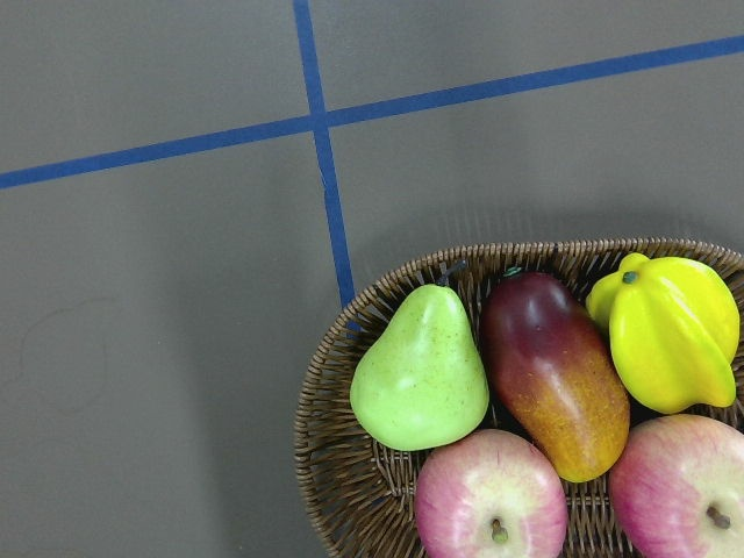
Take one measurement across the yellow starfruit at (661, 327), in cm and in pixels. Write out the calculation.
Actual size ≈ 8.1 cm
Edge pixels: (656, 410), (667, 257)
Apparent size = √((667 − 656)² + (410 − 257)²) = 153 px
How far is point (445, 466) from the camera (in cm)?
28.4
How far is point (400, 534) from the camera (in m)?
0.336
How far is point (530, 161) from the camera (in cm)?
34.0
